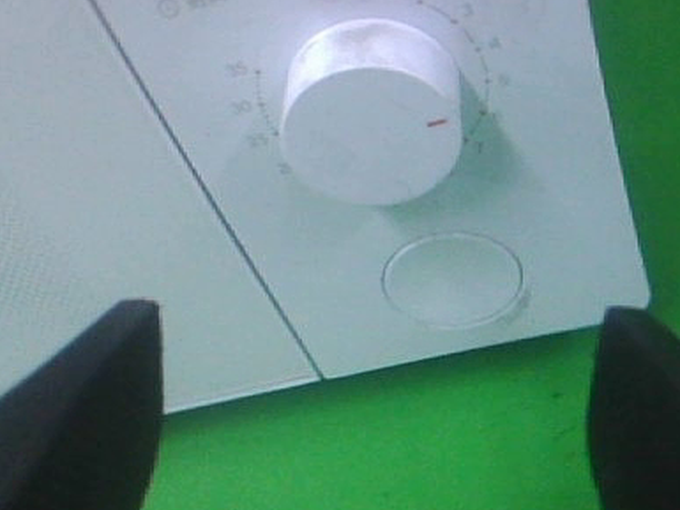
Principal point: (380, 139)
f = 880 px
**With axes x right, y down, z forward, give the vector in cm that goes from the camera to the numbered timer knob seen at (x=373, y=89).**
(-0.1, -0.9, 16.4)

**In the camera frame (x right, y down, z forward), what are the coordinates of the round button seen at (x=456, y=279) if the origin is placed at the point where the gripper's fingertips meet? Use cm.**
(1.8, 0.3, 9.4)

